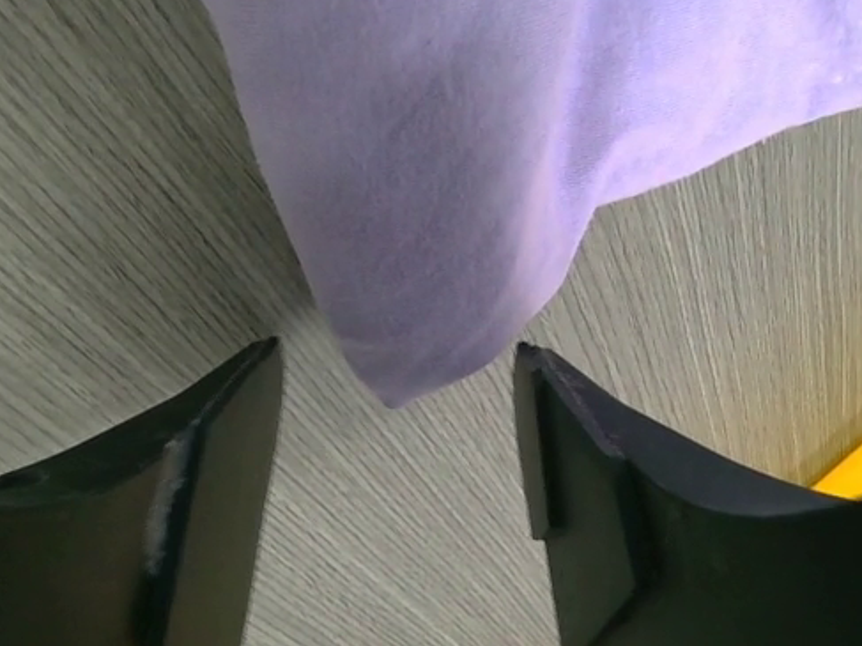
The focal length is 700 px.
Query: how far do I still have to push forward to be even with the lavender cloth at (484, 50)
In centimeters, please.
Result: 1.9 centimeters.
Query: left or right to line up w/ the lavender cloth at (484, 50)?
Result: Right.
